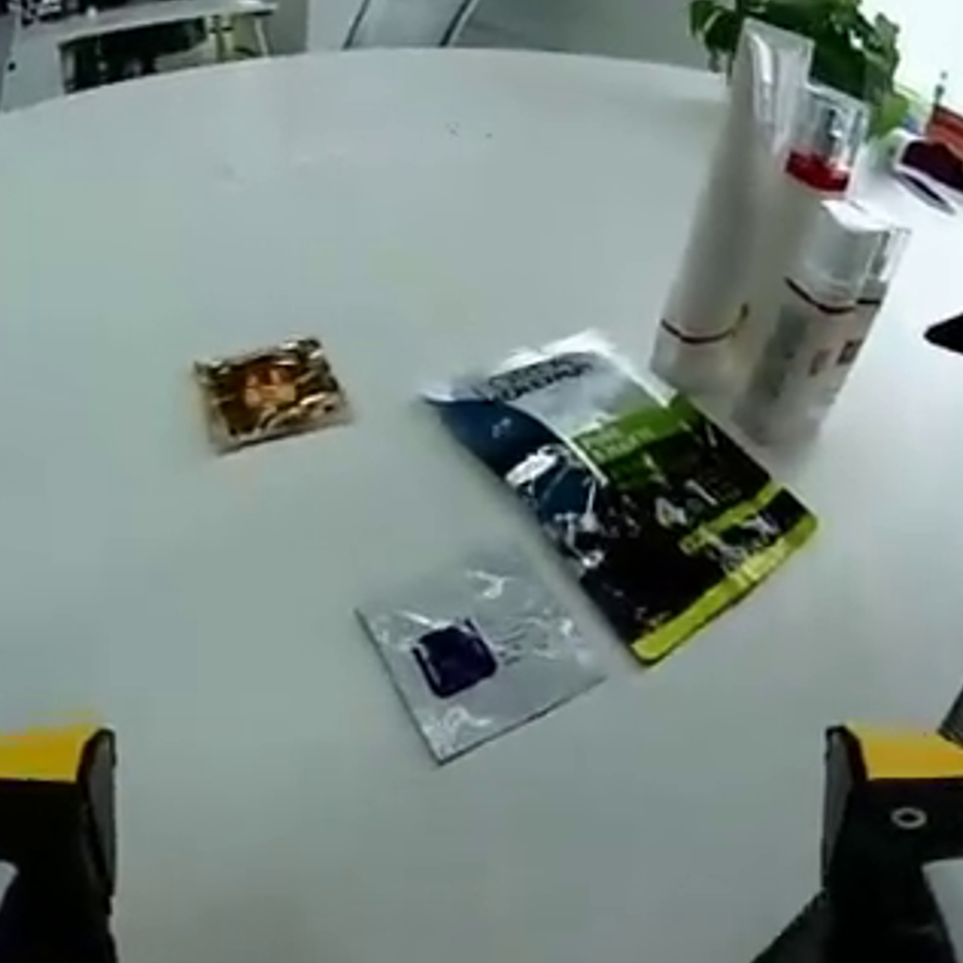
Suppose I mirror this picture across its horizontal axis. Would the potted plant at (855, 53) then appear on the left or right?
right
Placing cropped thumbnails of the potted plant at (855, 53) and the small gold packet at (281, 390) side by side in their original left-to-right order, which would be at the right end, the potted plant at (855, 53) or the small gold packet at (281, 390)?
the potted plant
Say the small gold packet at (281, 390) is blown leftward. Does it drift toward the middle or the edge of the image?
the edge
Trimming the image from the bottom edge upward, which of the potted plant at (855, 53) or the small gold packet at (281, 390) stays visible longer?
the potted plant
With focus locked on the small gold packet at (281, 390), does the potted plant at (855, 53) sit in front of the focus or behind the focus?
behind the focus
